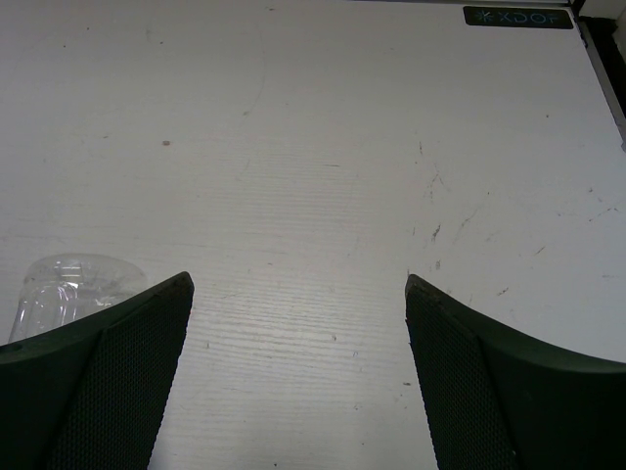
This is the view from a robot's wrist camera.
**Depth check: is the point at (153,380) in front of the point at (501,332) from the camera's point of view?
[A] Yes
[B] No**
[B]

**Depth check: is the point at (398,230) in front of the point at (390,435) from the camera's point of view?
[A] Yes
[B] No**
[B]

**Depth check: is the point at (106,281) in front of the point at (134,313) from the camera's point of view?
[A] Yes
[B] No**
[B]

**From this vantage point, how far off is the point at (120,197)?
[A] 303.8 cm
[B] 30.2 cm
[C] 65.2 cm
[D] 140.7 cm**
[B]

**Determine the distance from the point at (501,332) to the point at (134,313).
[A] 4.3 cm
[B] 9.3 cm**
[B]

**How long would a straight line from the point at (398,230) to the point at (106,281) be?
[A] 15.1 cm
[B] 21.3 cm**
[B]

